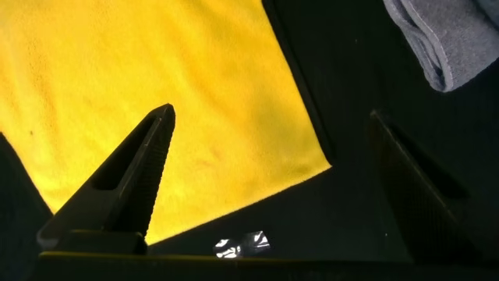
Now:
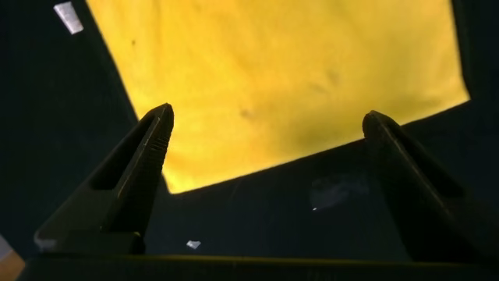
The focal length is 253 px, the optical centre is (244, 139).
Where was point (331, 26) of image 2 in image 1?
[207, 112]
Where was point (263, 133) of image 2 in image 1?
[163, 206]
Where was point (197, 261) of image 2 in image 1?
on the gripper
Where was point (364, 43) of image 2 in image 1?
[237, 125]
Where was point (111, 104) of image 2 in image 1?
[15, 189]
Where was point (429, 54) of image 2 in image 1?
[293, 131]
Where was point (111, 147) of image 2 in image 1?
[18, 228]
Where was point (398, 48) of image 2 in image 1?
[266, 127]
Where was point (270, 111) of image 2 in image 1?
[167, 185]
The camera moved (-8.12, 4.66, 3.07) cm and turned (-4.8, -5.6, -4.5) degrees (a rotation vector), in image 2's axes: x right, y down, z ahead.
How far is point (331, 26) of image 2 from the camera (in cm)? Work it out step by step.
Same point in image 1: (207, 112)
Lens distortion: small
Without the rotation = (207, 112) rotated by (4.8, 5.6, 4.5) degrees = (235, 89)
Parallax in x = 235 - 331 = -96 px
Pixels from centre = 235 - 244 = -9 px
Depth = (focal length · move right - pixels from centre · move ahead) / parallax = (253 · (-8.12) - (-9) · 3.07) / (-96) = (-2054.36 - (-27.63)) / (-96) = -2026.73 / (-96) = 21.1 cm
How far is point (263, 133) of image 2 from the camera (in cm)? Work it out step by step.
Same point in image 1: (163, 206)
Lens distortion: small
Without the rotation = (163, 206) rotated by (4.8, 5.6, 4.5) degrees = (187, 177)
Parallax in x = 187 - 263 = -76 px
Pixels from centre = 187 - 244 = -57 px
Depth = (focal length · move right - pixels from centre · move ahead) / parallax = (253 · (-8.12) - (-57) · 3.07) / (-76) = (-2054.36 - (-174.99)) / (-76) = -1879.37 / (-76) = 24.7 cm
